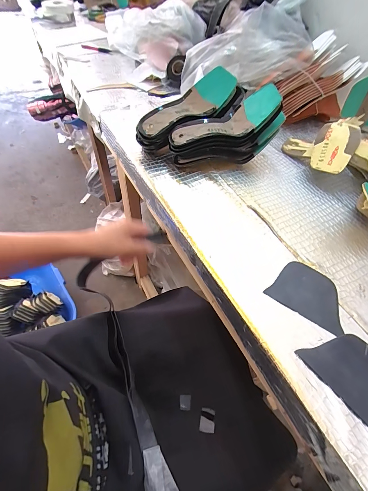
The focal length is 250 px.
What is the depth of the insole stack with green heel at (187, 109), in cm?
54.6
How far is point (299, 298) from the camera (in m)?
0.378
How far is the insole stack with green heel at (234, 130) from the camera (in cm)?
52.0
